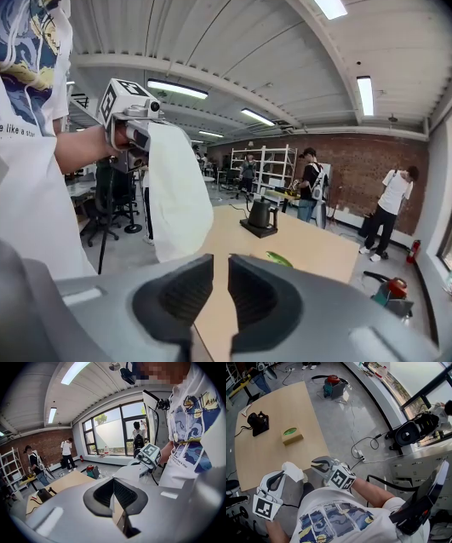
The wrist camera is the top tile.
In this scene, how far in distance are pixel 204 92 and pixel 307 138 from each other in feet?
11.107

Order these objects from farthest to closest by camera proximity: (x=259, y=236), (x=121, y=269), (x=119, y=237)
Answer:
(x=119, y=237) → (x=121, y=269) → (x=259, y=236)

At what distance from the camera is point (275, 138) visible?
478.4 cm

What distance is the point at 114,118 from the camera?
146 millimetres

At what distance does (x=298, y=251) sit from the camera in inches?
21.58

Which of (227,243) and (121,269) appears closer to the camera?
(227,243)

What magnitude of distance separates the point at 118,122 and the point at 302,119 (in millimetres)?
4612

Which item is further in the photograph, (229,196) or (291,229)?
(229,196)

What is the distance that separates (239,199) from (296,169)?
219.7 cm

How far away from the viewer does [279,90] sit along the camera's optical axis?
7.901 ft

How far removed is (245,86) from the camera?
2.460 m

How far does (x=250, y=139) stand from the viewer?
567.2 centimetres

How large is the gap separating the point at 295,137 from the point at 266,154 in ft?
4.395

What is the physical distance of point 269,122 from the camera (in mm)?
3440

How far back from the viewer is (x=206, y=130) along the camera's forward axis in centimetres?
557.9

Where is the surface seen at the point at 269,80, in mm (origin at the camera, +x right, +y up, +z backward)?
(857, 1969, -2126)

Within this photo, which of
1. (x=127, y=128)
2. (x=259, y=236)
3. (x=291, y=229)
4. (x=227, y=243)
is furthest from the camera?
(x=291, y=229)

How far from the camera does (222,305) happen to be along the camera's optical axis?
266mm

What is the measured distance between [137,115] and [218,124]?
544.7cm

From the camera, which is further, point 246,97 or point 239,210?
point 246,97

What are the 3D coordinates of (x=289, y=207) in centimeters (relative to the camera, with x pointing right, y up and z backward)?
(216.0, -87.9, -410.3)

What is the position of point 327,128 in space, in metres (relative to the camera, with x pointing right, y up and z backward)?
(2.803, 1.461, -2.923)

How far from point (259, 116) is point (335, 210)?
10.793ft
